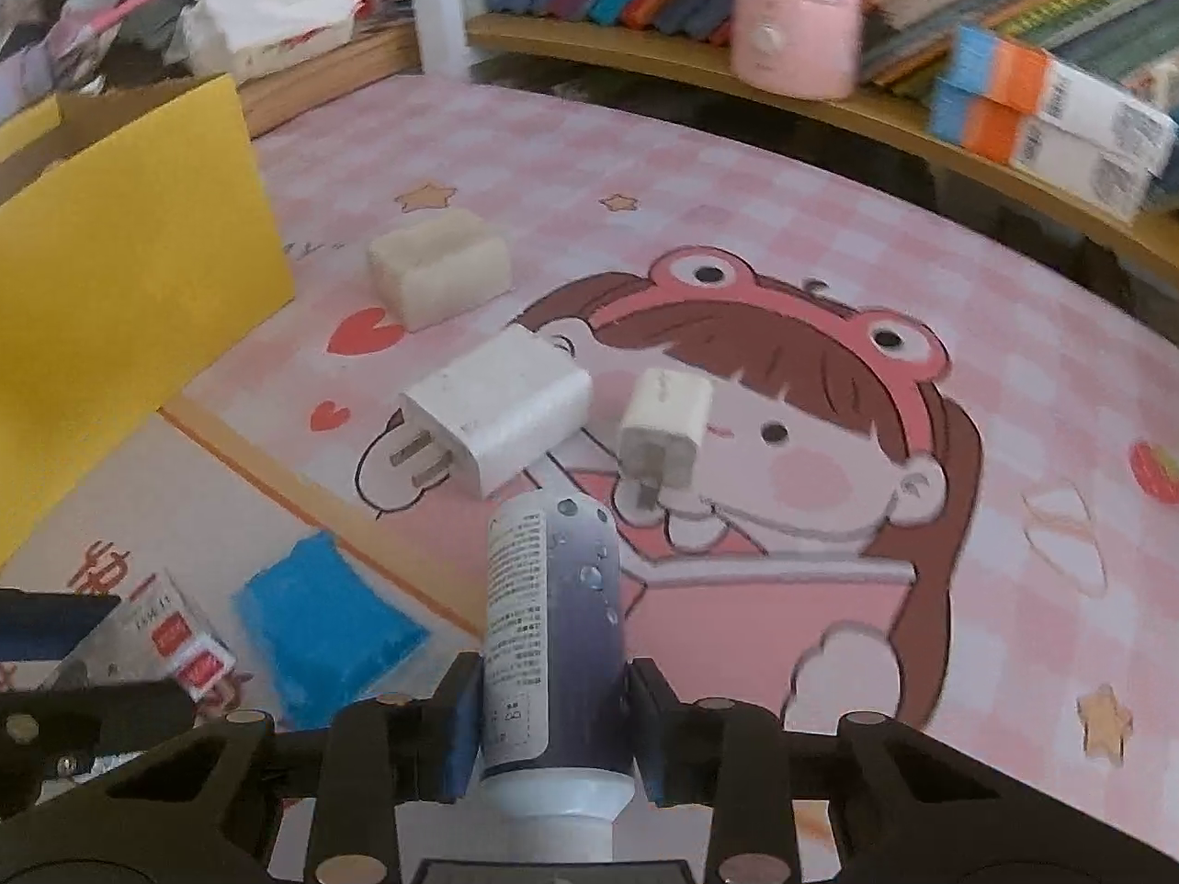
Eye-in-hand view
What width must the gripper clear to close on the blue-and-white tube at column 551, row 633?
Approximately 0.028 m.

